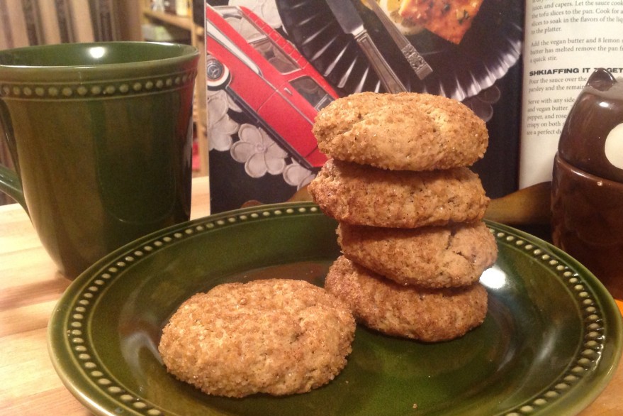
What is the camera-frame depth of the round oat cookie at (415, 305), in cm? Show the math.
Edge pixels: (324, 286), (485, 318)
Actual size across the view ≈ 6.4 cm
Size in the image = √((485 − 324)² + (318 − 286)²) = 164 px
Focal length ≈ 740 px
Distance = focal length × actual size ÷ size in the image = 740 × 6.4 ÷ 164 = 28.9 cm
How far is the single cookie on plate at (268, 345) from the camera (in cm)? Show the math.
Edge pixels: (158, 343), (355, 332)
Actual size across the view ≈ 6.8 cm
Size in the image = √((355 − 158)² + (343 − 332)²) = 197 px
Distance = focal length × actual size ÷ size in the image = 740 × 6.8 ÷ 197 = 25.5 cm
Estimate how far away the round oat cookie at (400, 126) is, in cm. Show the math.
Edge pixels: (313, 131), (488, 131)
Actual size across the view ≈ 6.0 cm
Size in the image = 488 − 313 = 175 px
Distance = focal length × actual size ÷ size in the image = 740 × 6.0 ÷ 175 = 25.4 cm
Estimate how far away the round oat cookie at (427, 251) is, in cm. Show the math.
Edge pixels: (341, 251), (498, 250)
Actual size across the view ≈ 5.8 cm
Size in the image = √((498 − 341)² + (251 − 250)²) = 157 px
Distance = focal length × actual size ÷ size in the image = 740 × 5.8 ÷ 157 = 27.3 cm
